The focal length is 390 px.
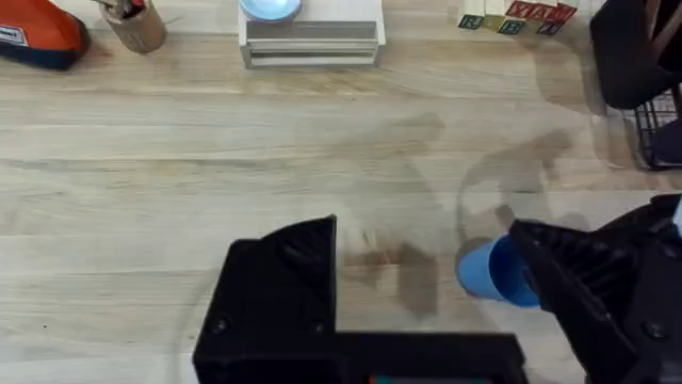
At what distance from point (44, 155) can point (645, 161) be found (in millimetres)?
801

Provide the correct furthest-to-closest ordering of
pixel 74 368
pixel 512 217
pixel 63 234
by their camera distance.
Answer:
pixel 512 217 → pixel 63 234 → pixel 74 368

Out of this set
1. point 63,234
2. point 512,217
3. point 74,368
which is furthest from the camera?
point 512,217

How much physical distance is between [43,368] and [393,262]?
40.8 centimetres

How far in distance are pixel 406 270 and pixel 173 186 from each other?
0.31m

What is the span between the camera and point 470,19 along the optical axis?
56.0cm

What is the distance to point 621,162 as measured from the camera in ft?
1.80

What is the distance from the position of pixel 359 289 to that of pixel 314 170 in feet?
0.53

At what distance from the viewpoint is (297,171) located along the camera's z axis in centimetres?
50.1

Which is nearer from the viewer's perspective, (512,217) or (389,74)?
(512,217)

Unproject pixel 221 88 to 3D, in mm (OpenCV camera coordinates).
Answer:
(-156, -144, 519)

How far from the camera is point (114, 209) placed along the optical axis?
468 millimetres

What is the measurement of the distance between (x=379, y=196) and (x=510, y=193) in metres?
0.18

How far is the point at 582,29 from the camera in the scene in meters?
0.60

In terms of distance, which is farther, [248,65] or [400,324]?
[248,65]

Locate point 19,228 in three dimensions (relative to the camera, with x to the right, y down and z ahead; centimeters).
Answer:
(-37.2, 3.8, 45.4)

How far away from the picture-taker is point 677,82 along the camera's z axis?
453 millimetres

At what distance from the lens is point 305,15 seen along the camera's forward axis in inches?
19.55

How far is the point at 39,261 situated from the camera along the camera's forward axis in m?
0.45

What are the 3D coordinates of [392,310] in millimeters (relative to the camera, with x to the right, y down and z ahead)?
(66, 139, 470)

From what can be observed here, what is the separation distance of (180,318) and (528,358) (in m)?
0.42

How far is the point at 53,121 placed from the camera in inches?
19.22

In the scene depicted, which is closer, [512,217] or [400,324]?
[400,324]
